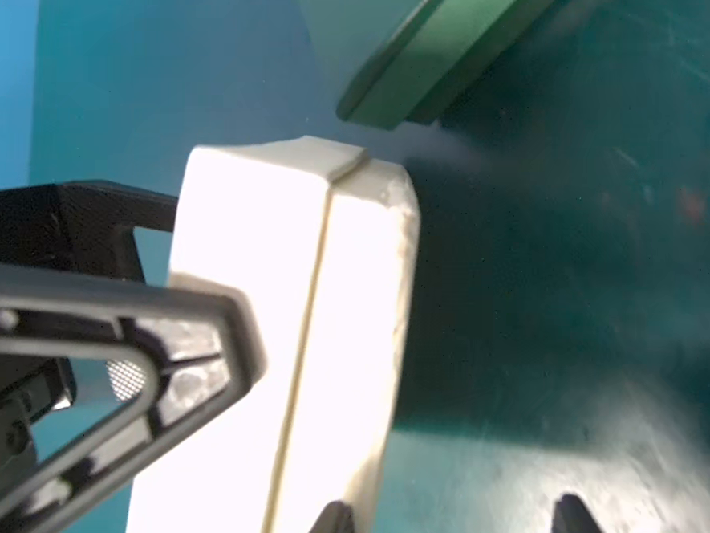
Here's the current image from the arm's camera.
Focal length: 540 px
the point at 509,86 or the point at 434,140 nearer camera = The point at 509,86.
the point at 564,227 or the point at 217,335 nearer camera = The point at 217,335.
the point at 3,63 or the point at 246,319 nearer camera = The point at 246,319.
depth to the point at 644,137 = 4 inches.
